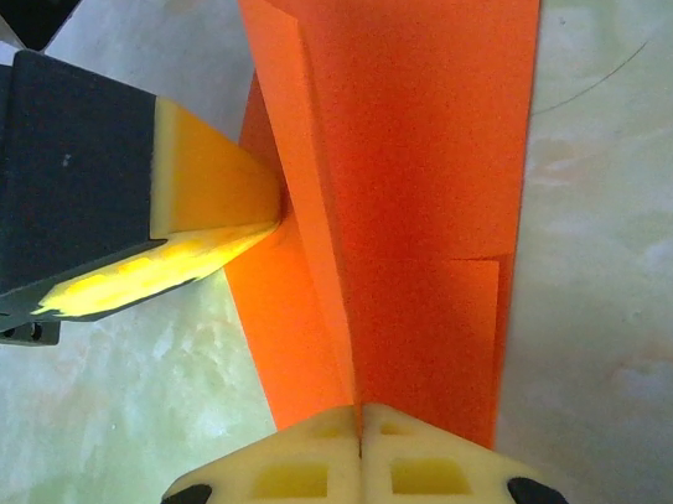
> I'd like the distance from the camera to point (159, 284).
around 0.139 m
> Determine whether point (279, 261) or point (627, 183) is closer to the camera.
point (627, 183)
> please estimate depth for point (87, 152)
around 0.107 m
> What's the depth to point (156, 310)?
around 0.174 m
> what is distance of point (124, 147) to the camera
around 0.109 m
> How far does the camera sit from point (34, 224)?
around 0.102 m
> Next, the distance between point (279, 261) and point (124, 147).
around 0.048 m
